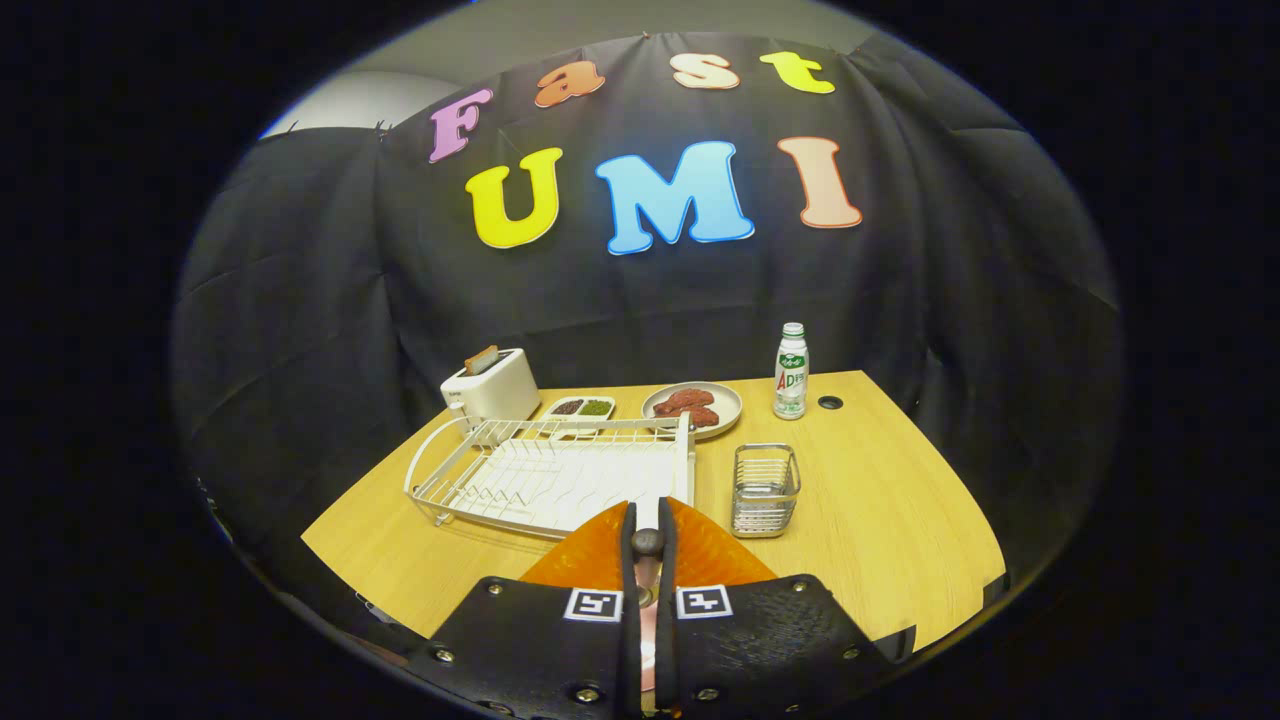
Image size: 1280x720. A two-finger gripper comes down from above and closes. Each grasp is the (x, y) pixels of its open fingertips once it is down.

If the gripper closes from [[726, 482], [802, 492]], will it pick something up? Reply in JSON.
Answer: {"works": true}

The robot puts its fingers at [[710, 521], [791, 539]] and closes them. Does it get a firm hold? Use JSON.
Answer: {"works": false, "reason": "misses"}

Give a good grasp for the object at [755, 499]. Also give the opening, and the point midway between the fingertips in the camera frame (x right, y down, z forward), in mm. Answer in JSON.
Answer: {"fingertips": [[725, 480], [803, 480]], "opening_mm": 90, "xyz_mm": [130, 140, 335]}

